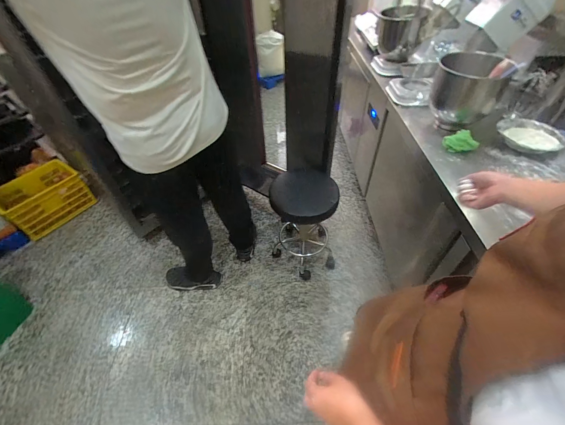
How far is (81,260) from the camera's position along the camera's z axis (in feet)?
5.155

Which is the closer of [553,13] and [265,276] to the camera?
[553,13]

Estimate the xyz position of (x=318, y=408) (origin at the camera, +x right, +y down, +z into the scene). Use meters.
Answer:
(0.060, 0.320, 0.437)

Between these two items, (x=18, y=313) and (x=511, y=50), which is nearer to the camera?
(x=511, y=50)

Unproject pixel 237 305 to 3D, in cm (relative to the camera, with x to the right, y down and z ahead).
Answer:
(-22.9, 47.5, 136.2)

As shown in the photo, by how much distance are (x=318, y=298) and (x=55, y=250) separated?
1596mm

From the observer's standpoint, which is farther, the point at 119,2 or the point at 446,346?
the point at 119,2

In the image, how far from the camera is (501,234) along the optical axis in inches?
28.11

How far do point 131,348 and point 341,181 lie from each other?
5.274 feet

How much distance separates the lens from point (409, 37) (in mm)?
1204

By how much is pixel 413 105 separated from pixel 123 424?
5.639 feet

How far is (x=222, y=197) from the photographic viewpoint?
5.615 feet

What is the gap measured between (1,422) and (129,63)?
1.463 m

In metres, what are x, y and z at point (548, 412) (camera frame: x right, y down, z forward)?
(0.148, 0.111, 0.149)

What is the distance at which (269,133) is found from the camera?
2562 millimetres

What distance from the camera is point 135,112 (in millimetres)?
726

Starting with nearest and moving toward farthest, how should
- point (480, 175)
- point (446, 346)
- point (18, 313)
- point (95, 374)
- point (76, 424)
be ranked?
point (446, 346) < point (480, 175) < point (76, 424) < point (95, 374) < point (18, 313)

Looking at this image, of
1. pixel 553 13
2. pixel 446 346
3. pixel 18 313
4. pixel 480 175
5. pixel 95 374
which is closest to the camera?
pixel 446 346

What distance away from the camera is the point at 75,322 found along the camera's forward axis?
4.341 feet

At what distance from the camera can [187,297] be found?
4.579 ft

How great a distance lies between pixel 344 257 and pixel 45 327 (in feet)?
5.149

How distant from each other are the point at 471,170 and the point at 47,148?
257.6 cm

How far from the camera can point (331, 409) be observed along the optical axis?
42.1cm
